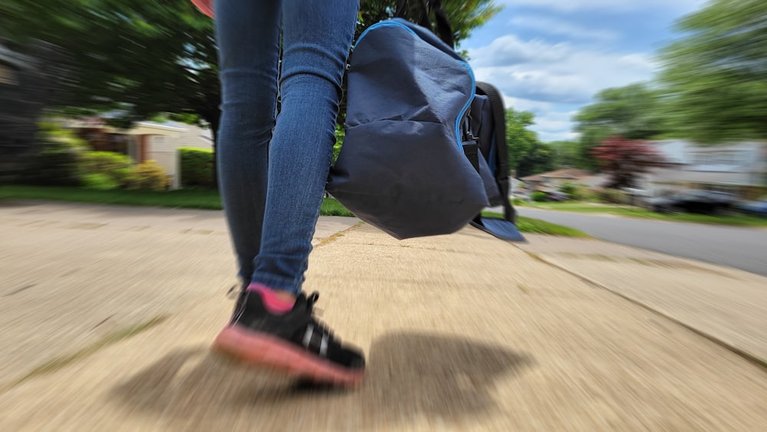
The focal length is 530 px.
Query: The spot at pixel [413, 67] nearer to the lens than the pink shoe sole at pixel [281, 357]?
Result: no
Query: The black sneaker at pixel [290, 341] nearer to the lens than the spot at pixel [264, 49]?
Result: yes
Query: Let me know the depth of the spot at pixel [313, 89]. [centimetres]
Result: approx. 89.5 centimetres
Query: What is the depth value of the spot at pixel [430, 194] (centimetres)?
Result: approx. 87.6 centimetres
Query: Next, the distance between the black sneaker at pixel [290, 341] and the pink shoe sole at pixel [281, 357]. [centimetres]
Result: approx. 2.8 centimetres
